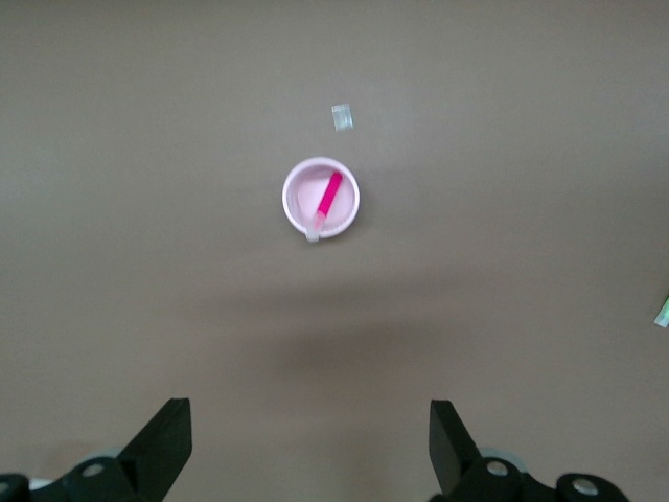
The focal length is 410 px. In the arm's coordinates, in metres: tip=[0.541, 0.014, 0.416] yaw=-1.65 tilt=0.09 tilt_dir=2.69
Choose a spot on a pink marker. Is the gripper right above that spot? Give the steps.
Pink marker: pixel (336, 180)
Where the gripper would land: (340, 248)
Error right in the image ≈ -0.002 m
Error up in the image ≈ 0.094 m
Image right, in the arm's axes = (cos(yaw), sin(yaw)) = (cos(-1.65), sin(-1.65)) = (-0.079, -0.997)
Image up, in the arm's axes = (-sin(yaw), cos(yaw)) = (0.997, -0.079)
Move = error right × image right + error up × image up = -0.002 × (-0.079, -0.997) + 0.094 × (0.997, -0.079) = (0.094, -0.005) m
New position = tip + move = (0.541, 0.014) + (0.094, -0.005) = (0.635, 0.009) m
Distance to move = √(0.094² + (-0.005)²) = 0.094 m
Lined up (within 0.02 m)? 0.094 ≥ 0.02, so no
